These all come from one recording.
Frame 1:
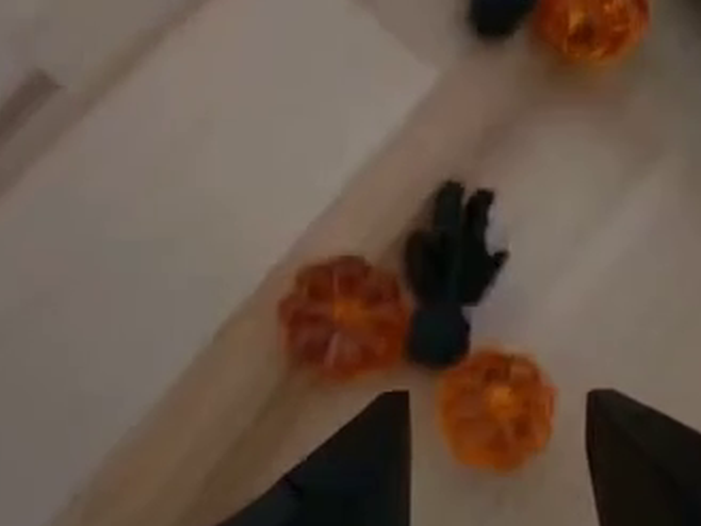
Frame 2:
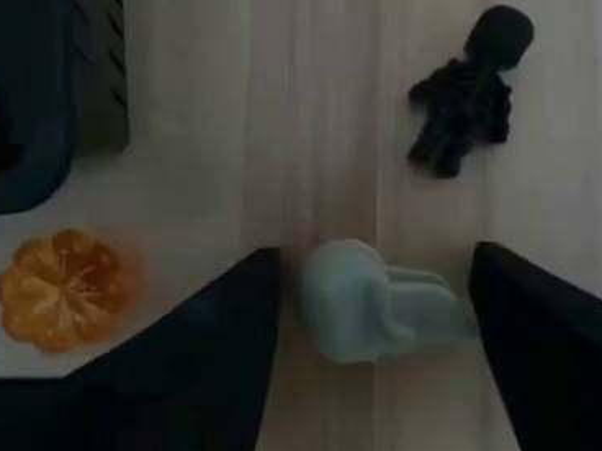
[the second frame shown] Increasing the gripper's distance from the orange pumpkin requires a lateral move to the right.
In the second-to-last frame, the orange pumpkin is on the right.
